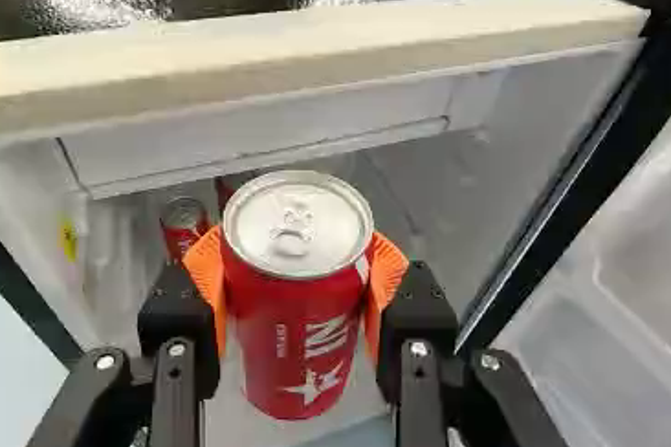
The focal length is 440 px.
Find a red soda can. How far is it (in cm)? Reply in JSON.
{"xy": [184, 217], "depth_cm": 52.7}
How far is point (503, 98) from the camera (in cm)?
41.8
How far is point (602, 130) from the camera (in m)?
0.342
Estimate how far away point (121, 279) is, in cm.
46.9
